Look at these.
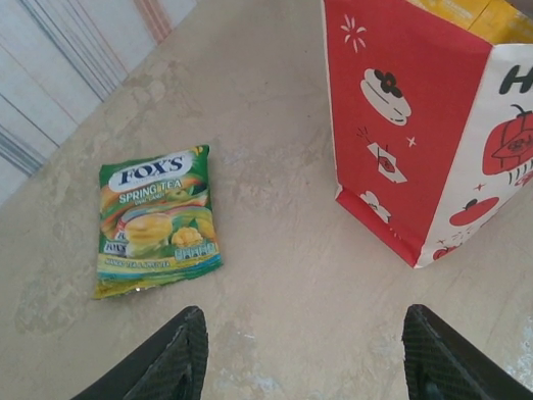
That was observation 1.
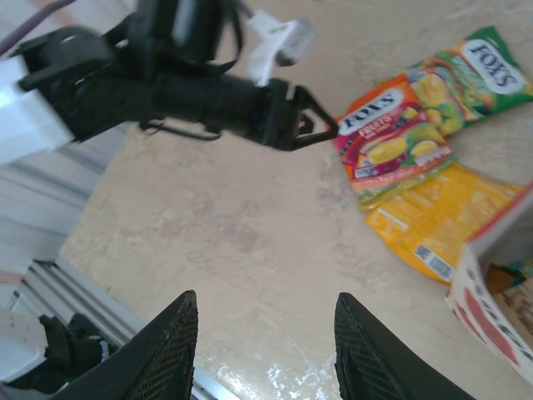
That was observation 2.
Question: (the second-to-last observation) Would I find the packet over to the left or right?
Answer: left

